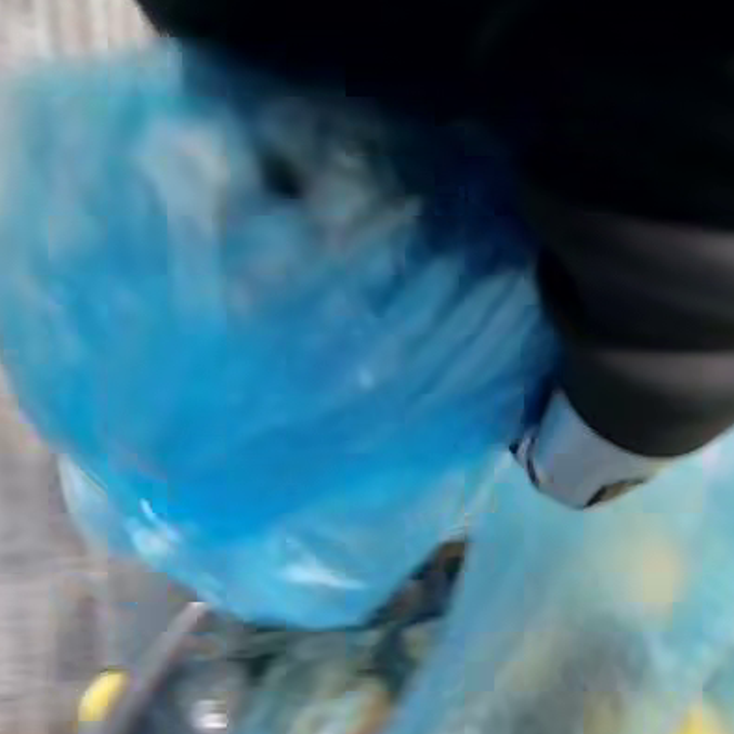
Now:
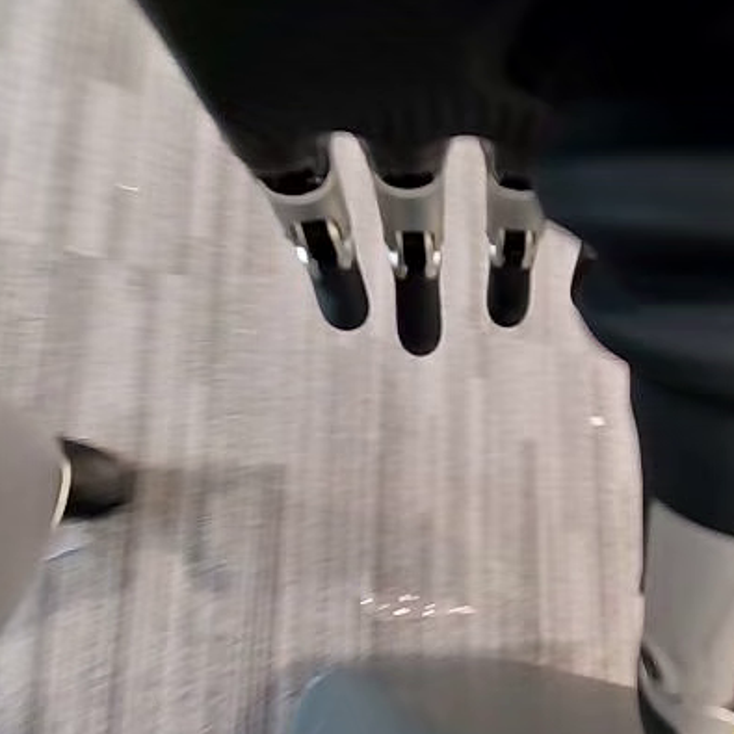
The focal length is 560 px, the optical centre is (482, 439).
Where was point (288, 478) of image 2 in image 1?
hidden
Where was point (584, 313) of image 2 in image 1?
on the gripper
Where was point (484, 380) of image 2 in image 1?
hidden
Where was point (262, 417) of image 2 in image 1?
hidden
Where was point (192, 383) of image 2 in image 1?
out of view
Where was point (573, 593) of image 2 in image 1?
hidden
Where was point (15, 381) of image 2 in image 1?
out of view
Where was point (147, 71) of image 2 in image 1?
out of view
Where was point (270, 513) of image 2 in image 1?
hidden
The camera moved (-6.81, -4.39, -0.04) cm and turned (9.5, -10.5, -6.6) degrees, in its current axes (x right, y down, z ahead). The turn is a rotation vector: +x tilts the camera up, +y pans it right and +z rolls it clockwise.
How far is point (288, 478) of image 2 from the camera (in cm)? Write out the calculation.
Match in image 1: hidden, so can't triangulate
Depth by eye ~ 55.3 cm
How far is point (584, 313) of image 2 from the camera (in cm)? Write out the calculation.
Match in image 1: it moves with the camera, so can't triangulate
Depth by eye ~ 6.6 cm
